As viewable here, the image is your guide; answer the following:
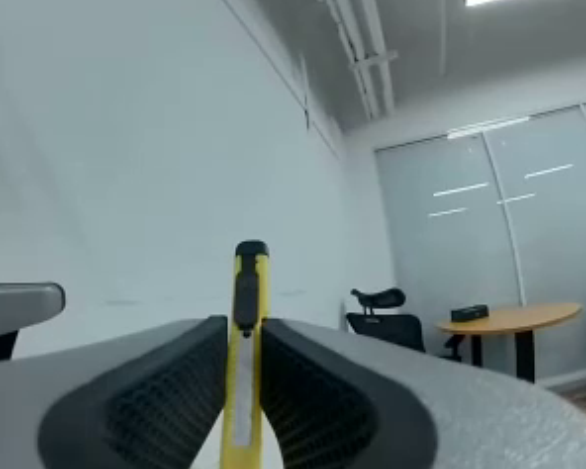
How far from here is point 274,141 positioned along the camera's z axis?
122.6 cm

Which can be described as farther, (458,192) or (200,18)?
(458,192)

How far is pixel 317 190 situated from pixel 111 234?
1.39 meters

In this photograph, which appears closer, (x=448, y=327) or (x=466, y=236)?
(x=448, y=327)

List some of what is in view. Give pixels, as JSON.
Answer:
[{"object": "knife", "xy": [248, 297]}]

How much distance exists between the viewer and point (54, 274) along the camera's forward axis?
360 mm

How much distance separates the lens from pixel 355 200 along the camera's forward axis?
9.399 ft

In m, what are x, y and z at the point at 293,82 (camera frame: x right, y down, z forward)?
(0.024, -0.888, 1.611)

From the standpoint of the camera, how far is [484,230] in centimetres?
243.4

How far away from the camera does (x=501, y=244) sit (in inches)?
93.12

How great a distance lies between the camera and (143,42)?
548mm

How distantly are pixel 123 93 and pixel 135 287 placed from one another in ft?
1.27

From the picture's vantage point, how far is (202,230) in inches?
28.06

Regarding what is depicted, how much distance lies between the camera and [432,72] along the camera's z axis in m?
2.70

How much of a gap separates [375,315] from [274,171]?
3.683 feet

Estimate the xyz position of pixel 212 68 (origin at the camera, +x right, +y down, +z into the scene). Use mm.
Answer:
(-247, -526, 828)

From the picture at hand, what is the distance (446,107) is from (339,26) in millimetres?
1535

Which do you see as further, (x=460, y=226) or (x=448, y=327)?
(x=460, y=226)
